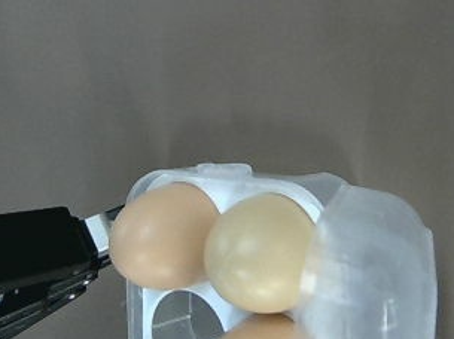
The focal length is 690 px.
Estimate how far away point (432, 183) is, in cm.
25.5
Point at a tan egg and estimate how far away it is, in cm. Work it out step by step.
Location: (160, 231)
Edges: (150, 288), (172, 183)
Size in pixels = √((172 − 150)² + (288 − 183)²) = 107 px
Actual size ≈ 4.1 cm
Depth = focal length × actual size ÷ size in pixels = 690 × 4.1 ÷ 107 = 26.4 cm
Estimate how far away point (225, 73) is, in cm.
31.4
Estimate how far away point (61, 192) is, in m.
0.398
